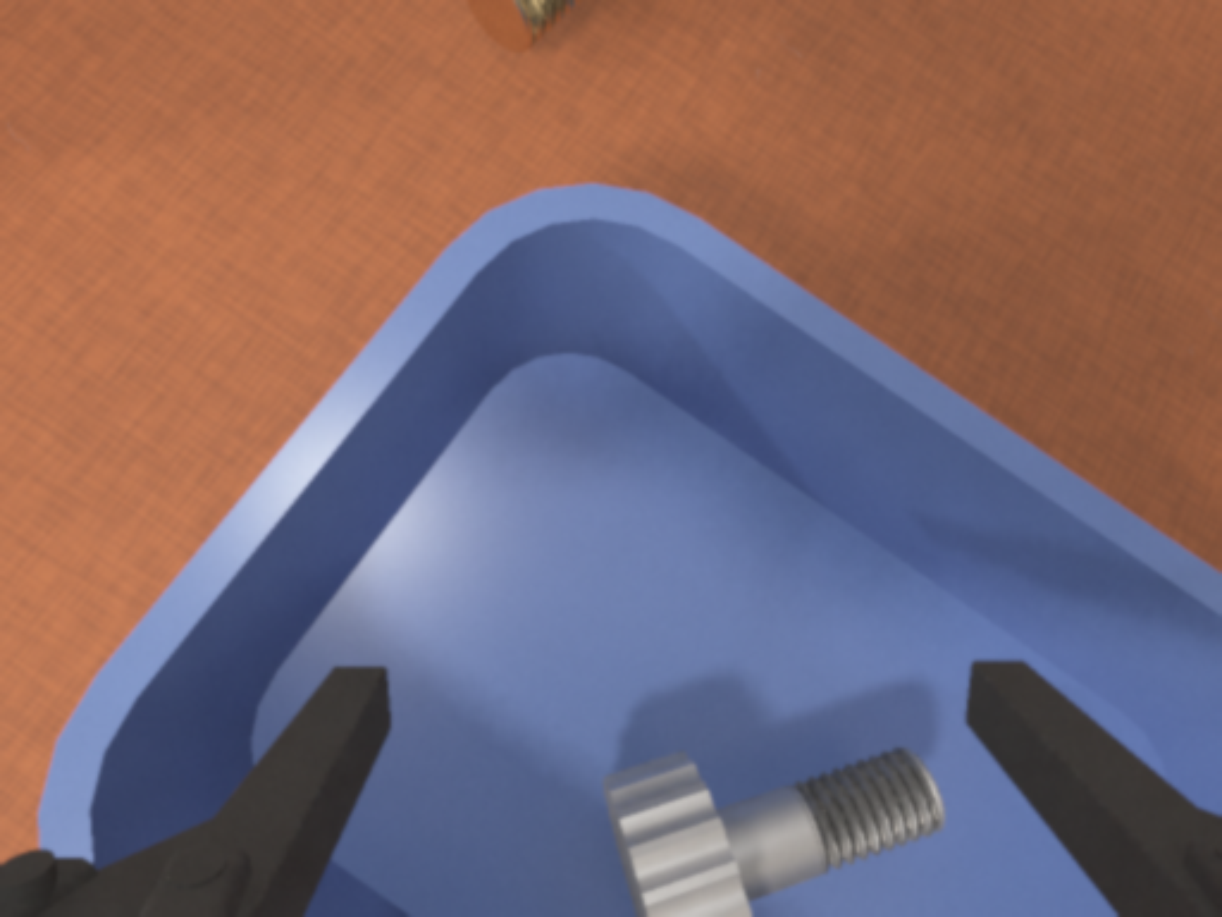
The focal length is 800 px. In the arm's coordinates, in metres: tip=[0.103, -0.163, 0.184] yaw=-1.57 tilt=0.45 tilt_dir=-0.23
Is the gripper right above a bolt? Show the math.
Bolt: at (760, 829)
Where the gripper would land: (604, 663)
Offset right in the picture ~ 0.030 m
Offset up in the picture ~ -0.034 m
Picture right, in the arm's axes = (cos(yaw), sin(yaw)) = (cos(-1.57), sin(-1.57)) = (0.001, -1.000)
Picture up, in the arm's axes = (-sin(yaw), cos(yaw)) = (1.000, 0.001)
Move = offset right * picture right + offset up * picture up = 0.030 * (0.001, -1.000) + (-0.034) * (1.000, 0.001) = (-0.034, -0.030) m
Goal = tip + move = (0.103, -0.163) + (-0.034, -0.030) = (0.069, -0.193) m
Distance to move = sqrt((-0.034)**2 + (-0.030)**2) = 0.045 m
Lined up (within 0.02 m)? 0.045 >= 0.02, so no
